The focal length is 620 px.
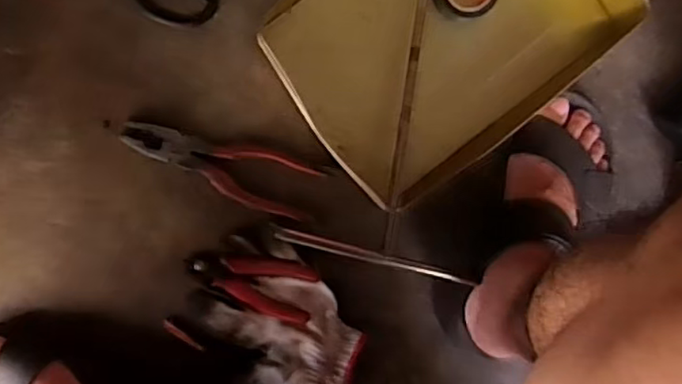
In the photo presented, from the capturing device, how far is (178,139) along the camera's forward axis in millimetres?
546

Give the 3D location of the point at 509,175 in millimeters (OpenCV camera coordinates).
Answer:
(152, -16, 575)

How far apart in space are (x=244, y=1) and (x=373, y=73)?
0.450 feet

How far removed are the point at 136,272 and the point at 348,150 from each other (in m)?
0.227

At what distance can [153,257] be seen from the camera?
1.840ft

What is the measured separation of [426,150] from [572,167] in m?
0.132

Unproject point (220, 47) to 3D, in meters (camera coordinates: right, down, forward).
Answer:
(-0.112, -0.133, 0.560)

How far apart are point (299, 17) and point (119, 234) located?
10.22 inches

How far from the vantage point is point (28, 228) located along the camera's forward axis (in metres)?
0.538

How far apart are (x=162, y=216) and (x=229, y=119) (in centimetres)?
10.9

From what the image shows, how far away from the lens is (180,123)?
1.845 feet

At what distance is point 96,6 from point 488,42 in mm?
376

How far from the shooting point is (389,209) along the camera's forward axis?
0.525m

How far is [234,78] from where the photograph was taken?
0.564 meters

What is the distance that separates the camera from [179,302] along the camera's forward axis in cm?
56.7

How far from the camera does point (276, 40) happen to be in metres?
0.569

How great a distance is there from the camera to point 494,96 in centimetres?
59.9

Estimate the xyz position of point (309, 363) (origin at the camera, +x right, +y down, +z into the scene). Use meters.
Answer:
(-0.029, 0.152, 0.551)
